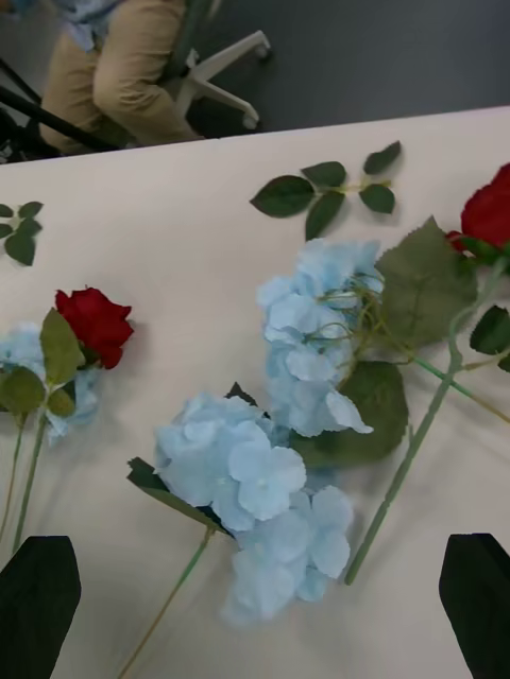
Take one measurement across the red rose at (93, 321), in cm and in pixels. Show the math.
Actual span: about 5.0 cm
Edge pixels: (77, 337), (112, 303)
Apparent span = sqrt((112 - 77)^2 + (337 - 303)^2) = 49 px
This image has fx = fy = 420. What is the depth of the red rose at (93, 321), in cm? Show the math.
Depth = focal length * actual span / apparent span = 420 * 5.0 / 49 = 42.9 cm
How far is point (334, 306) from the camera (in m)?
0.302
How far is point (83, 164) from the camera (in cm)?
65.6
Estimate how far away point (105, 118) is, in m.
1.471
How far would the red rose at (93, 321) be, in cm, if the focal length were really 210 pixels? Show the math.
Depth = focal length * actual span / apparent span = 210 * 5.0 / 49 = 21.4 cm
